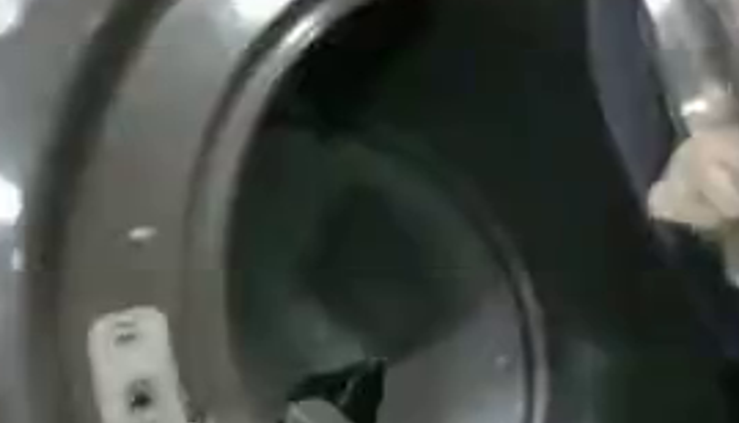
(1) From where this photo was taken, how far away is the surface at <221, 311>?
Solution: It's 47.4 cm away.
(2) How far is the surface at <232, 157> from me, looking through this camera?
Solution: 49.2 cm or so.
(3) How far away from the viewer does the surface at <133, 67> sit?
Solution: Roughly 47.9 cm from the viewpoint.
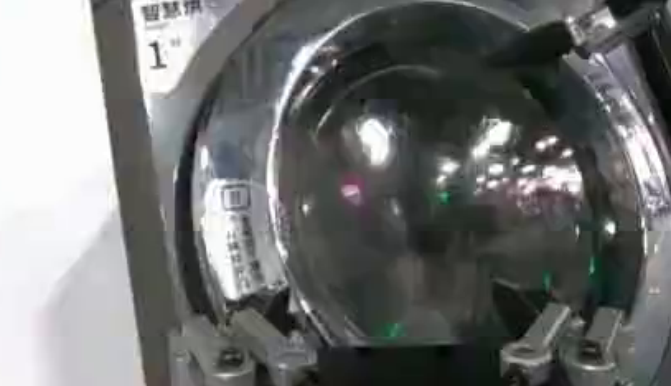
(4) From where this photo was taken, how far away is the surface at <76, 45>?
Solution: It's 134.1 cm away.
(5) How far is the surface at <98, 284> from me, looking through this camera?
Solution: 120.7 cm or so.
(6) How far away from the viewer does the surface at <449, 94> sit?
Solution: Roughly 58.6 cm from the viewpoint.
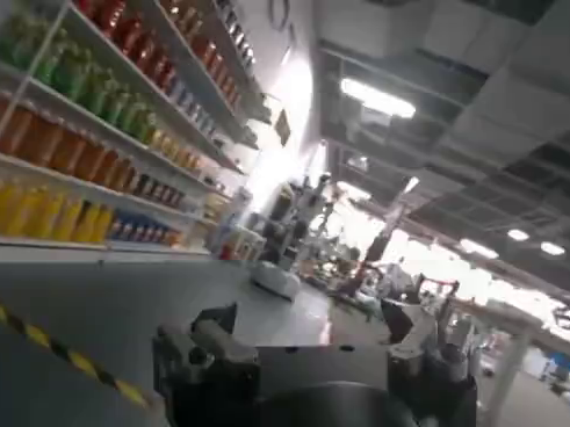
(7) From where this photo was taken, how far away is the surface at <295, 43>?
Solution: It's 488.0 cm away.
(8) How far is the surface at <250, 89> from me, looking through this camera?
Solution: 348.6 cm or so.
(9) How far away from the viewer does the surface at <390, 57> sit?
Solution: Roughly 529.5 cm from the viewpoint.
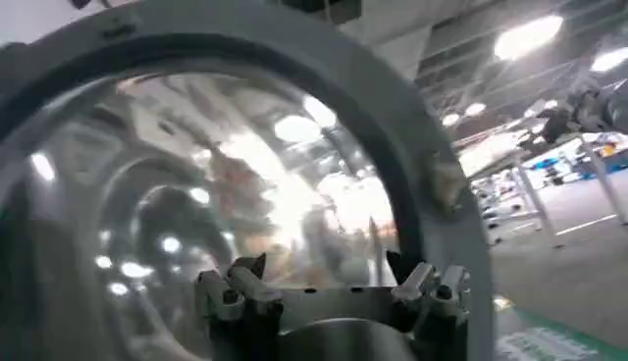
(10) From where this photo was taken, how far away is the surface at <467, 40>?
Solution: It's 632.7 cm away.
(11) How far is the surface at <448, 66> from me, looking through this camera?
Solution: 708.6 cm or so.
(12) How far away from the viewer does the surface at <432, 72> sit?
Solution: Roughly 715.1 cm from the viewpoint.
